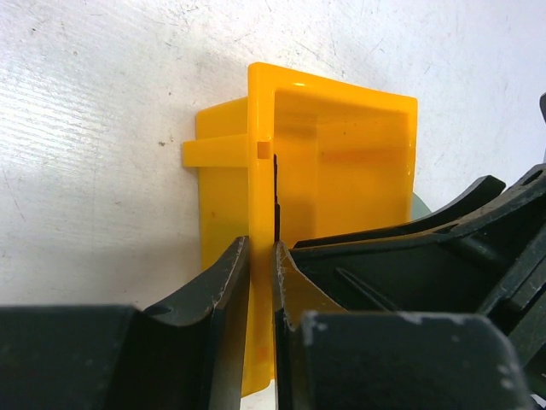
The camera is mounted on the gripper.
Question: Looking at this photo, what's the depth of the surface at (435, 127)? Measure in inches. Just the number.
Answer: 14.5

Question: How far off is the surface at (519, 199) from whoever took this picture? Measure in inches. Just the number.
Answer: 4.4

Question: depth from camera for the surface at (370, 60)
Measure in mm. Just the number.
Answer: 290

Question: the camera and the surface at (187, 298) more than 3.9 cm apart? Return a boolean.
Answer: true

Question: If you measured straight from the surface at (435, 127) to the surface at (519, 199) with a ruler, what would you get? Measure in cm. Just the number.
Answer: 28.8

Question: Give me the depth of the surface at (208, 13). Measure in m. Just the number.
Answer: 0.197

